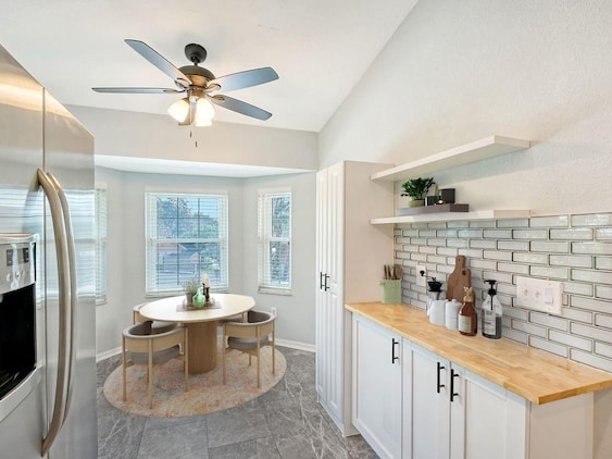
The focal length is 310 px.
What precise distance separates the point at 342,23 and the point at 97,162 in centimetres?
287

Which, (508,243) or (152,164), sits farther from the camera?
(152,164)

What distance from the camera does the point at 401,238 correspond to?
98.3 inches

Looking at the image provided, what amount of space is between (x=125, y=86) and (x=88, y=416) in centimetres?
270

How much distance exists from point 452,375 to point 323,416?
4.89 ft

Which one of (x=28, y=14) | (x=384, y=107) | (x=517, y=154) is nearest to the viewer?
(x=517, y=154)

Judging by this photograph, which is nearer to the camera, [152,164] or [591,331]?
[591,331]

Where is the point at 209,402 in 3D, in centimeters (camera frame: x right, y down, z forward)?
(-84, 150, 269)

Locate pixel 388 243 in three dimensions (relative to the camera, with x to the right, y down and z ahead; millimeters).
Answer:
(666, 110, 2558)

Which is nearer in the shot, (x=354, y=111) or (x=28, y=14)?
(x=28, y=14)

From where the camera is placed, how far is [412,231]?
2.39 meters

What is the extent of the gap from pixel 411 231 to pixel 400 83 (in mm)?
1206

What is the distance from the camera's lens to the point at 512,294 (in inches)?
66.5

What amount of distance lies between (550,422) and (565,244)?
74cm

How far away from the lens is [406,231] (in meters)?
2.46

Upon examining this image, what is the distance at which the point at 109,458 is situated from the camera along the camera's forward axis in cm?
205

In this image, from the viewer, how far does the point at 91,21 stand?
2075 millimetres

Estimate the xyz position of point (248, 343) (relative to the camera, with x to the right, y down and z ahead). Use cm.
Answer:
(-56, 110, 302)

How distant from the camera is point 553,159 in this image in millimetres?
1501

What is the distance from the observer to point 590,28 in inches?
53.9

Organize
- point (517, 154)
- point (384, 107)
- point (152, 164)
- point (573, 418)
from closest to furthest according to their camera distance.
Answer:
1. point (573, 418)
2. point (517, 154)
3. point (384, 107)
4. point (152, 164)

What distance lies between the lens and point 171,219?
424 centimetres

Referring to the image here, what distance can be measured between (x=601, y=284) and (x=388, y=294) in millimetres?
1289
